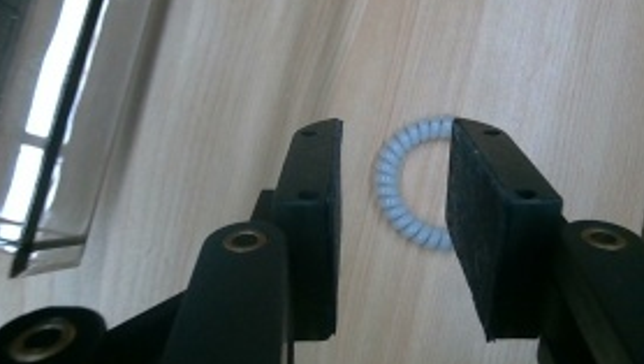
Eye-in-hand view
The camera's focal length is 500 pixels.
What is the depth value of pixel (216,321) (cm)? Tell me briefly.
Pixel (216,321) lies at roughly 6.3 cm from the camera.

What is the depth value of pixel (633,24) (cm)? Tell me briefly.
Pixel (633,24) lies at roughly 20.1 cm from the camera.

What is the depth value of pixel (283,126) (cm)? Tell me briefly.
Pixel (283,126) lies at roughly 20.5 cm from the camera.

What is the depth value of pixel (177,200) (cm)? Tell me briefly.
Pixel (177,200) lies at roughly 20.5 cm from the camera.

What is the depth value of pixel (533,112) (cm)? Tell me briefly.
Pixel (533,112) lies at roughly 20.0 cm from the camera.

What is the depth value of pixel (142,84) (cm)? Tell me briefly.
Pixel (142,84) lies at roughly 20.9 cm from the camera.

